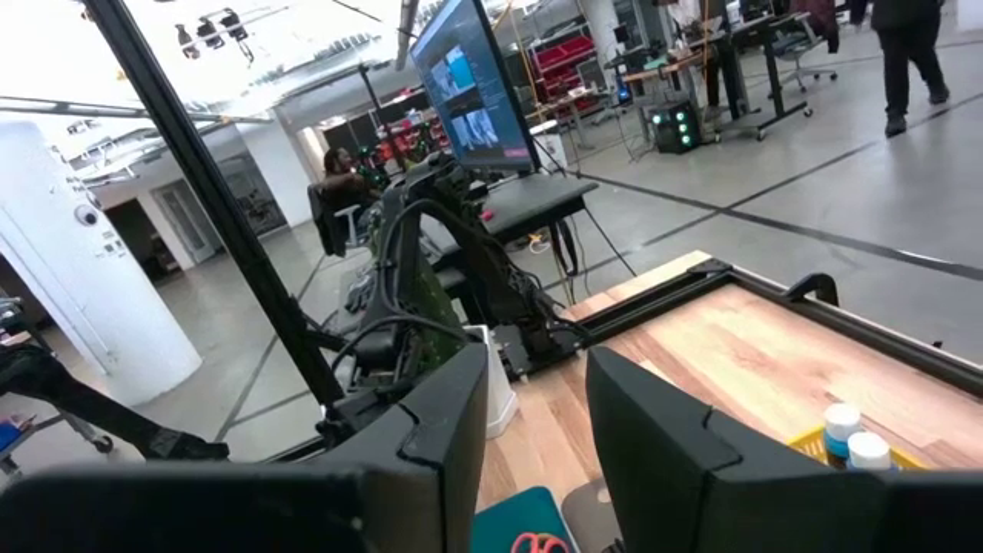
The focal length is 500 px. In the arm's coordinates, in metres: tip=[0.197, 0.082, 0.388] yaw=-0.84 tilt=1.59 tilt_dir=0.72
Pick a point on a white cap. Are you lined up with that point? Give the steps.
White cap: at (868, 446)
Spot straight below the gripper: below the image
Gap right in the image ≈ 0.196 m
Gap up in the image ≈ 0.239 m
Image right, in the arm's axes = (cos(yaw), sin(yaw)) = (cos(-0.84), sin(-0.84)) = (0.667, -0.745)
Image up, in the arm's axes = (-sin(yaw), cos(yaw)) = (0.745, 0.667)
Move = gap right × image right + gap up × image up = 0.196 × (0.667, -0.745) + 0.239 × (0.745, 0.667) = (0.309, 0.013) m
Goal = tip + move = (0.197, 0.082) + (0.309, 0.013) = (0.506, 0.095) m
Distance to move = √(0.309² + 0.013²) = 0.309 m
Lined up (within 0.02 m)? 0.309 ≥ 0.02, so no
